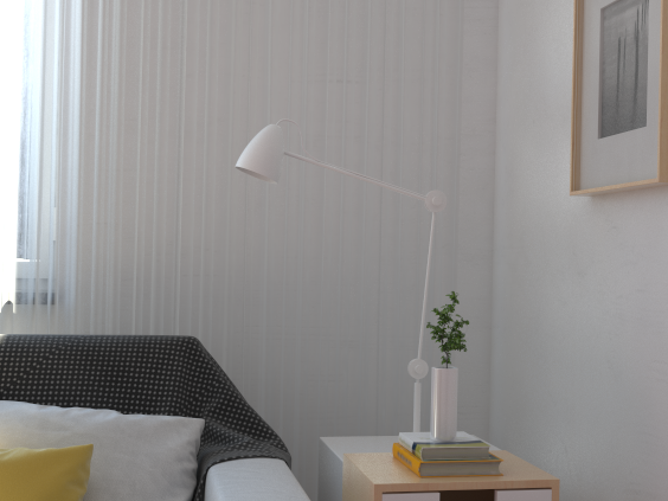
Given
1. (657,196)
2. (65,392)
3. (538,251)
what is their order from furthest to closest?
(538,251) → (65,392) → (657,196)

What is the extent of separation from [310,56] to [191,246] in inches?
24.1

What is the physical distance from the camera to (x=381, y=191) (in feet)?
9.50

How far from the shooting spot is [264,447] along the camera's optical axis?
2.36 m

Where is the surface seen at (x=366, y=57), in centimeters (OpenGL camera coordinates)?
(9, 53, -290)

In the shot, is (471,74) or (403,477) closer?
(403,477)

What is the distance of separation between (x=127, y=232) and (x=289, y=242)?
0.43 metres

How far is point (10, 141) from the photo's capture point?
275 centimetres

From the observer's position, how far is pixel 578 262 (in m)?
2.42

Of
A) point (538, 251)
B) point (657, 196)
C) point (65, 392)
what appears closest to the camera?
point (657, 196)

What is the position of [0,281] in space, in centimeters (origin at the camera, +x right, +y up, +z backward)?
(-84, -8, -273)

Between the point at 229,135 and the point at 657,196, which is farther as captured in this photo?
the point at 229,135

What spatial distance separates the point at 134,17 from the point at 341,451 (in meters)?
1.26

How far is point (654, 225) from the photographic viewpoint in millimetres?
2053

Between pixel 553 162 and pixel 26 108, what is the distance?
4.41ft

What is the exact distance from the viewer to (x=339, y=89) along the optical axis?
287 cm

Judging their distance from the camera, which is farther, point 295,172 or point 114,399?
point 295,172

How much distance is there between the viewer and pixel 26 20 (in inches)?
108

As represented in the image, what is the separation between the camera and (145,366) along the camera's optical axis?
252 cm

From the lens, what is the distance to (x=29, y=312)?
2748mm

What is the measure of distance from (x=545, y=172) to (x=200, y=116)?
0.92 meters

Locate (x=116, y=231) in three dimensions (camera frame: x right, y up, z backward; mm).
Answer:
(-568, 50, -2797)

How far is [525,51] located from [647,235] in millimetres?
898
